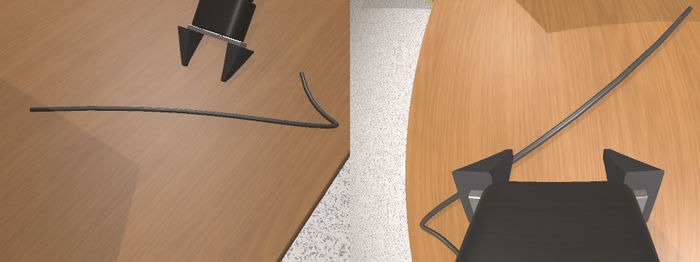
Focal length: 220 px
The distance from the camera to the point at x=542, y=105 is 21.6 centimeters.
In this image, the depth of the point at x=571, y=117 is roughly 19.8 centimeters.
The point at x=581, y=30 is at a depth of 22.2 centimeters.
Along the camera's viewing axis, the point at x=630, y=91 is 19.1 centimeters out.
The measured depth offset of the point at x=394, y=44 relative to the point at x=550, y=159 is 124.1 centimeters.
